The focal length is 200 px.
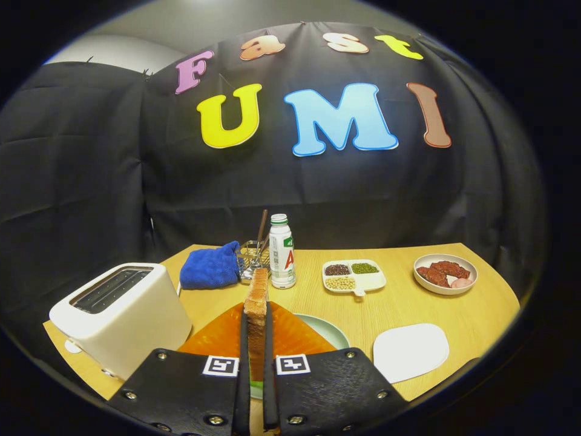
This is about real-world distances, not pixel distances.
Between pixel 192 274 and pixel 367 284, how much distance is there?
0.44 m

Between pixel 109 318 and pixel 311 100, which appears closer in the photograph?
pixel 109 318

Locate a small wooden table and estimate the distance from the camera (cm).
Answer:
[410, 303], 34.1 cm

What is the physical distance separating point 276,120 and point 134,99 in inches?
37.19

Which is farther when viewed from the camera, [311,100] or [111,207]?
[111,207]

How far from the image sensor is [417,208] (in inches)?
22.65

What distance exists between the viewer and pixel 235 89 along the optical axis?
634mm

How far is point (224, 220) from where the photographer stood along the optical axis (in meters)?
0.77

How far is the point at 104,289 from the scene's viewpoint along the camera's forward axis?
0.16 m

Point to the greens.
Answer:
[256, 384]

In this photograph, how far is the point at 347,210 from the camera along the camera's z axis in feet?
2.08

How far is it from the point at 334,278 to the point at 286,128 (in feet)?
1.83

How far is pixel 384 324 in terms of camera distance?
0.30 m

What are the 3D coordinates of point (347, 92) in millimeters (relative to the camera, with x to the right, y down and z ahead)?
(214, -486, 523)

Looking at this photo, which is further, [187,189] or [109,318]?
[187,189]

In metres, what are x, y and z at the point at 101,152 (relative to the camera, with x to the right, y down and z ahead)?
(-0.895, -0.397, 0.576)

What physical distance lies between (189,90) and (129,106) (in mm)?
419

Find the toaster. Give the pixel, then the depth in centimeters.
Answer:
(123, 315), 13.1 centimeters

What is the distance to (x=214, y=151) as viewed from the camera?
714mm

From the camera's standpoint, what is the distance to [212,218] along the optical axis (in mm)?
783

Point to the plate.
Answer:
[331,329]
